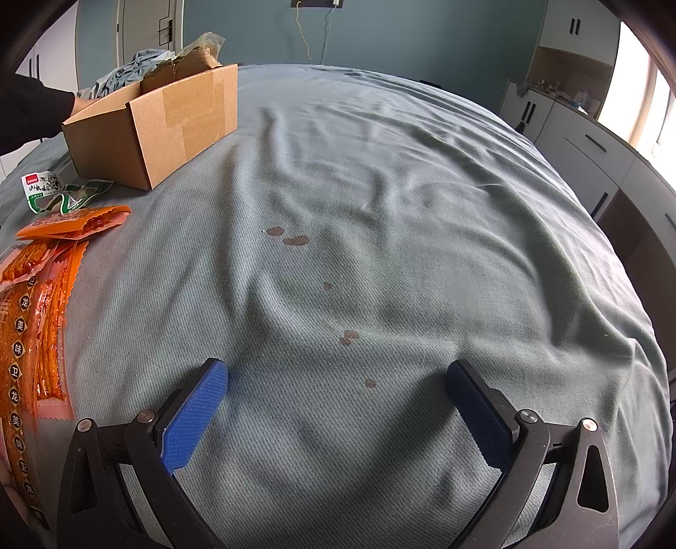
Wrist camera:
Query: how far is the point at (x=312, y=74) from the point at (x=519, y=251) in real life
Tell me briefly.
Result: It comes to 65.0 centimetres.
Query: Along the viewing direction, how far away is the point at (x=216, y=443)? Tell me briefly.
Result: The camera is 8.1 centimetres from the point at (x=216, y=443).
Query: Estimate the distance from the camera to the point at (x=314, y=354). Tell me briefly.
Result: Somewhere near 10.7 centimetres.
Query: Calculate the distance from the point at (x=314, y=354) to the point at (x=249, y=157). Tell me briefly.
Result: The distance is about 17.5 centimetres.
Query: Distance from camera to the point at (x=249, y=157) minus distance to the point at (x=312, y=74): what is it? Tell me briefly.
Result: Around -30.7 centimetres, I think.
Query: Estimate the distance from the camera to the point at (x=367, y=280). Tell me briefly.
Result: 13.1 centimetres from the camera.
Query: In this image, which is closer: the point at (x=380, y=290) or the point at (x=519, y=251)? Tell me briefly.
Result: The point at (x=380, y=290) is closer.
